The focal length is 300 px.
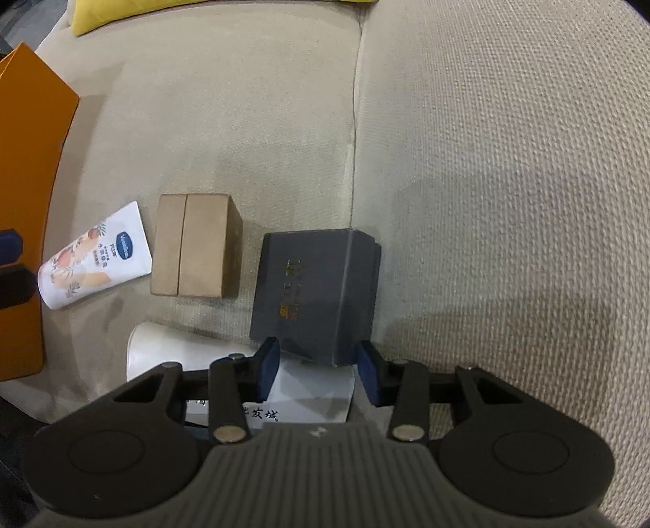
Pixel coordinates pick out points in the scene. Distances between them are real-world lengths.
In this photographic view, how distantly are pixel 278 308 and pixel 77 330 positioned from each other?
0.588ft

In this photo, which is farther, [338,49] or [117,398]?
[338,49]

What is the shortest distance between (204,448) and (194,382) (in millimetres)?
34

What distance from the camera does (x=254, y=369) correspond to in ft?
0.306

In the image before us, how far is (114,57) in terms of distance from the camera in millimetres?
218

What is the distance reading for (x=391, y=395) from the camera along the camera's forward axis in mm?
89

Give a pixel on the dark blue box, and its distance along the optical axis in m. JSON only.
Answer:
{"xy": [313, 284], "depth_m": 0.165}

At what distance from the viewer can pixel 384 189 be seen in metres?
0.187

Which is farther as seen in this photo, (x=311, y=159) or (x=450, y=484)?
(x=311, y=159)

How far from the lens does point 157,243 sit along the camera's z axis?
150 mm

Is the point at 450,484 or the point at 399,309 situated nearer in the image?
the point at 450,484

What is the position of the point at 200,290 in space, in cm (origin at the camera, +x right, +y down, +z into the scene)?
(-6.8, 0.8, 15.2)

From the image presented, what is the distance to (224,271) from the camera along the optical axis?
0.159m

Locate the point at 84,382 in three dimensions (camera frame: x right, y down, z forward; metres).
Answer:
(-0.201, 0.088, 0.179)

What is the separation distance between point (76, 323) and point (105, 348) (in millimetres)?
39

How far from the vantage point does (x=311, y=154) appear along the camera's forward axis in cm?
22.2

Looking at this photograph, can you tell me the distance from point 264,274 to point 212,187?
0.081m

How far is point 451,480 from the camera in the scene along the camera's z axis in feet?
0.137
